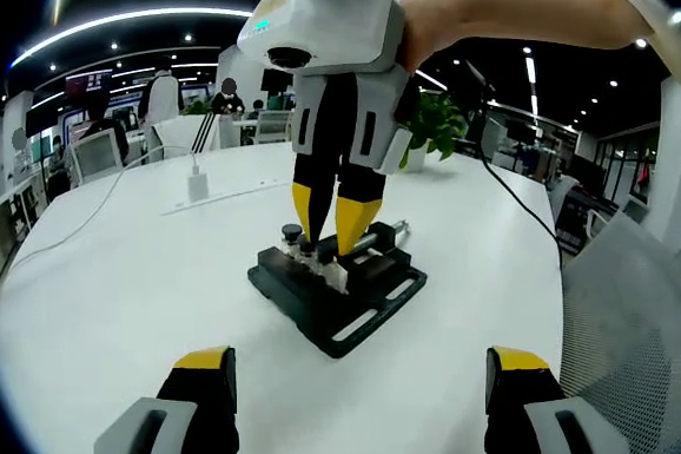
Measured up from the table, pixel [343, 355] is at zero centimetres.
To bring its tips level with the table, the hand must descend six centimetres.
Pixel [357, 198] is eleven centimetres above the table.
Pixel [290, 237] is six centimetres above the table.
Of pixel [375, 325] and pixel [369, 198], pixel [369, 198] is higher.
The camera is seventeen centimetres above the table.
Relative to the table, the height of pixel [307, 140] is fourteen centimetres.
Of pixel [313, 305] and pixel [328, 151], pixel [328, 151] is higher.
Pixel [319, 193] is eleven centimetres above the table.
